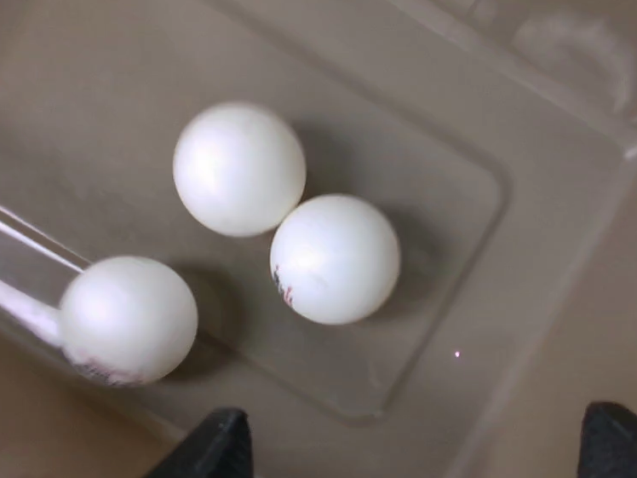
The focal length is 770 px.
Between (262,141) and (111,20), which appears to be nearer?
(262,141)

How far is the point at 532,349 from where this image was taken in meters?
0.251

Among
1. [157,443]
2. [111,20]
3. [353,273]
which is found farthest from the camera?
[111,20]

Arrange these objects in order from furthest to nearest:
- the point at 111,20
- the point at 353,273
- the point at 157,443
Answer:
1. the point at 111,20
2. the point at 157,443
3. the point at 353,273

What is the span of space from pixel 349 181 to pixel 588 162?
0.265ft

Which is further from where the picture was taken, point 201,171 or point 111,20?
point 111,20

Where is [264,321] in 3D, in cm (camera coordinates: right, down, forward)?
(-1.8, 2.8, 25.8)

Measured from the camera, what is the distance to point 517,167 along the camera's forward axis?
0.255 m

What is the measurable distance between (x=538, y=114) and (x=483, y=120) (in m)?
0.019

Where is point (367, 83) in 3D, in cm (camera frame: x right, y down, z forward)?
(1.7, -5.2, 26.1)

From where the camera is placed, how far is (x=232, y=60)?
26.5 centimetres

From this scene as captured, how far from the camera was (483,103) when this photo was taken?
0.844 feet

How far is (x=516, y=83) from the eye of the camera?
0.842ft

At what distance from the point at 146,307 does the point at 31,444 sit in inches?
1.87

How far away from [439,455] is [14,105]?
0.183 metres

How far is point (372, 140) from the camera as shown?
10.23 inches

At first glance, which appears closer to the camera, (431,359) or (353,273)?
(353,273)

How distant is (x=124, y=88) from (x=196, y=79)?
0.94 inches

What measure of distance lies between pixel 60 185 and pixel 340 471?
13.3 cm

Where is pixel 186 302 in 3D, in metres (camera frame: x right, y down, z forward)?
(-0.040, 0.020, 0.239)

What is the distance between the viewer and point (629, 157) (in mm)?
253

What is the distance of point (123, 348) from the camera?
0.751 ft

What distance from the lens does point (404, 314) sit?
255 millimetres
